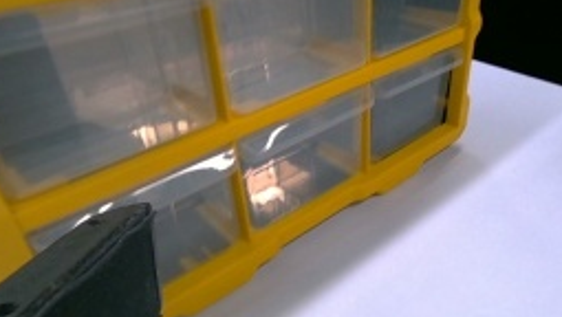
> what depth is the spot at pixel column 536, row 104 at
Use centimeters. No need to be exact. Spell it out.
fifty-three centimetres
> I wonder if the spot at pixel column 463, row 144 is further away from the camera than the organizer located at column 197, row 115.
yes
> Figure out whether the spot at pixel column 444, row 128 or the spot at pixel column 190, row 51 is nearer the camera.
the spot at pixel column 190, row 51
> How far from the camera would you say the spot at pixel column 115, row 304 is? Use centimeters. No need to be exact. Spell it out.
eight centimetres
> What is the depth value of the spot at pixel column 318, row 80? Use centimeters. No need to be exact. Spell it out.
thirty-two centimetres
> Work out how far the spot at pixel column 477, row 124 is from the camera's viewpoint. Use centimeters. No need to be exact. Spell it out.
fifty centimetres
